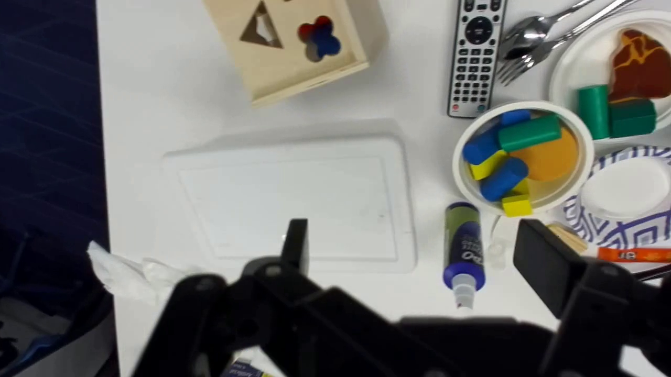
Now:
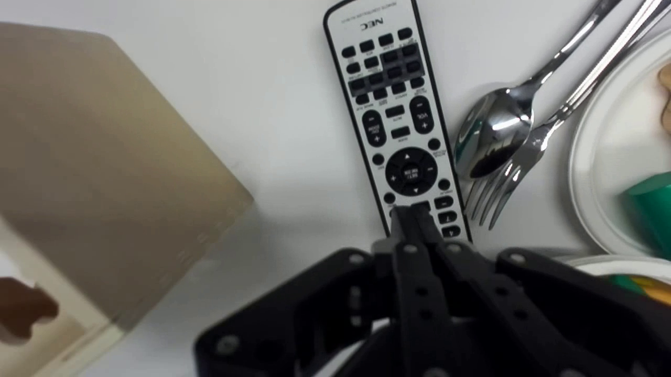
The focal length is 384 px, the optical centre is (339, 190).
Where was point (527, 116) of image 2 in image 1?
[544, 35]
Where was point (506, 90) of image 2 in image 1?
[539, 18]
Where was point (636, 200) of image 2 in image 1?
[579, 93]
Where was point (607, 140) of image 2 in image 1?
[581, 59]
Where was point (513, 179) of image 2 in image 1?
[528, 66]
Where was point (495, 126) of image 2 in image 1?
[526, 35]
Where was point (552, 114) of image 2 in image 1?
[559, 36]
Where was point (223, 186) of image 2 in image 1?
[380, 24]
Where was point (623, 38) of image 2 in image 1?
[610, 6]
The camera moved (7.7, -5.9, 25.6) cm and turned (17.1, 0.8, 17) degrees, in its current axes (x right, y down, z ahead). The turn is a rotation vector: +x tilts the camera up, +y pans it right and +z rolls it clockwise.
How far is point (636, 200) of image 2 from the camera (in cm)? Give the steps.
In image 1: (579, 93)
Lens distortion: small
Corrected for the turn = (579, 93) rotated by (-17.1, -0.8, -17) degrees = (539, 148)
Parallax in x = 539 - 636 = -97 px
Pixels from centre = 539 - 339 = 200 px
Depth = (focal length × move right - pixels from centre × move ahead) / parallax = (384 × 7.7 - 200 × 25.6) / (-97) = (2956.8 - 5120) / (-97) = -2163.2 / (-97) = 22.3 cm
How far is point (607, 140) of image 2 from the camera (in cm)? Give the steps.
In image 1: (581, 59)
Lens distortion: small
Corrected for the turn = (581, 59) rotated by (-17.1, -0.8, -17) degrees = (527, 120)
Parallax in x = 527 - 607 = -80 px
Pixels from centre = 527 - 339 = 188 px
Depth = (focal length × move right - pixels from centre × move ahead) / parallax = (384 × 7.7 - 188 × 25.6) / (-80) = (2956.8 - 4812.8) / (-80) = -1856 / (-80) = 23.2 cm
